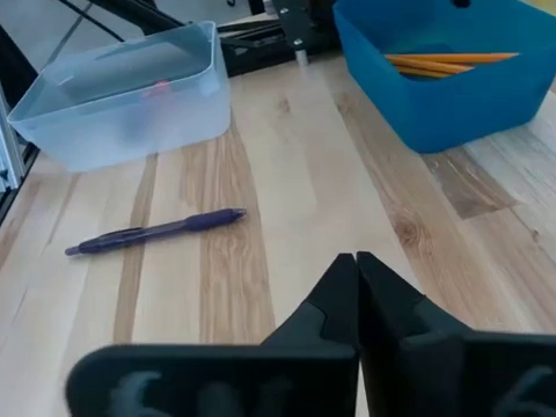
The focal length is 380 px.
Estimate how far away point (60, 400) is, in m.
0.211
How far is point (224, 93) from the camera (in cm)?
36.2
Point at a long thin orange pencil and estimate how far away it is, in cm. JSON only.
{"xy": [451, 58], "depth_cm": 33.2}
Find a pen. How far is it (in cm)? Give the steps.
Pixel: (124, 238)
Endpoints: (65, 251), (245, 212)
Size in pixels = sqrt((245 - 65)^2 + (251 - 212)^2) = 184 px
Actual size ≈ 14.3 cm
Distance from the camera = focal length * actual size / size in pixels = 380 * 14.3 / 184 = 29.5 cm
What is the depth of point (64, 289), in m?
0.267
